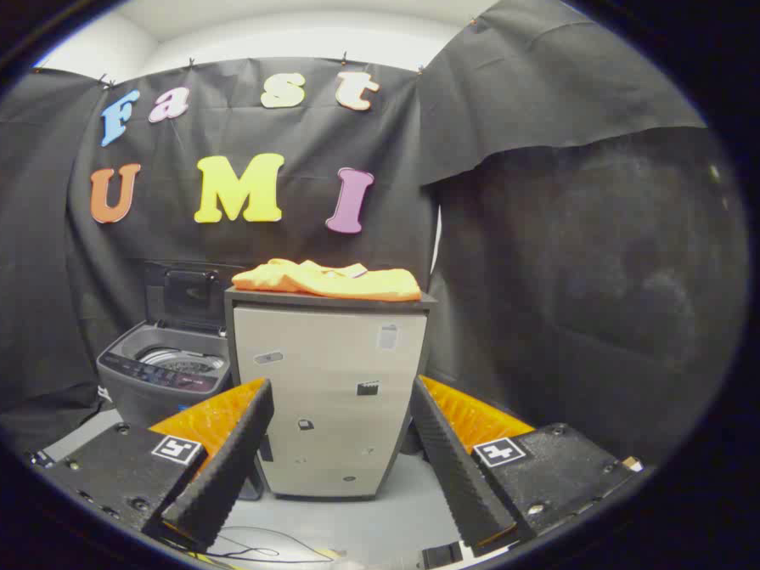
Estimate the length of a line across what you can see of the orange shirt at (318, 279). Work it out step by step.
Physical size ≈ 34.2 cm
Edges: (239, 274), (418, 286)
Apparent size = √((418 − 239)² + (286 − 274)²) = 179 px
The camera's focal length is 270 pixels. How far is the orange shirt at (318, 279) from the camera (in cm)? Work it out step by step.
Depth = focal length × physical size / apparent size = 270 × 34.2 / 179 = 51.6 cm
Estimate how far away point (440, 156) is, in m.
0.855
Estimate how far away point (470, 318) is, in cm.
82.9
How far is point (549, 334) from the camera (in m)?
0.504
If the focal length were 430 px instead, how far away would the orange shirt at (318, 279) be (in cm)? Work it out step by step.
Depth = focal length × physical size / apparent size = 430 × 34.2 / 179 = 82.2 cm
